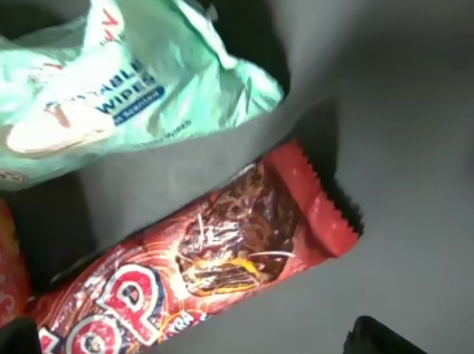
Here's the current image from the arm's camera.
### After a horizontal flip of the image, would the green wipes pack seen at column 124, row 81 sit on the right side of the red snack packet seen at column 264, row 227?
yes

### When the green wipes pack seen at column 124, row 81 and the red snack packet seen at column 264, row 227 are slid together sideways, which edge of the green wipes pack seen at column 124, row 81 makes contact, right or left?
right

